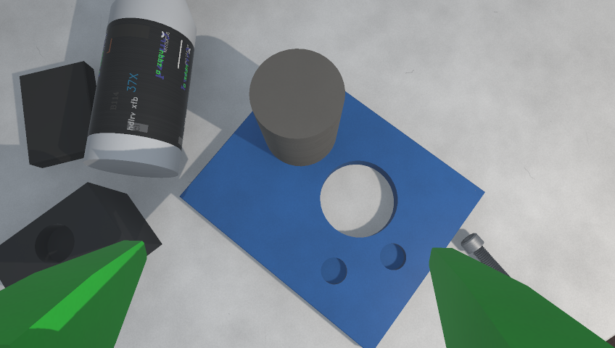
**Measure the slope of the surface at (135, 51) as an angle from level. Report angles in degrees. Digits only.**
9

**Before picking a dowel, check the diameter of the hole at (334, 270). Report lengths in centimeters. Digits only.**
1.6

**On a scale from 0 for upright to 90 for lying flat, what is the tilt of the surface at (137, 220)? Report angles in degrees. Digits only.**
0

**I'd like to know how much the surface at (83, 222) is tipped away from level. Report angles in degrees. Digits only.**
0

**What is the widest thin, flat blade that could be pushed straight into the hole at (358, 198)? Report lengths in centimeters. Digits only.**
5.0

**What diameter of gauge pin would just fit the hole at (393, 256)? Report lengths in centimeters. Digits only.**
1.7

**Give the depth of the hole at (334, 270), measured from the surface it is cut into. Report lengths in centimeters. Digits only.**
0.5

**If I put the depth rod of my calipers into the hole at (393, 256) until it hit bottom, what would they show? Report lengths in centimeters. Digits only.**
0.6

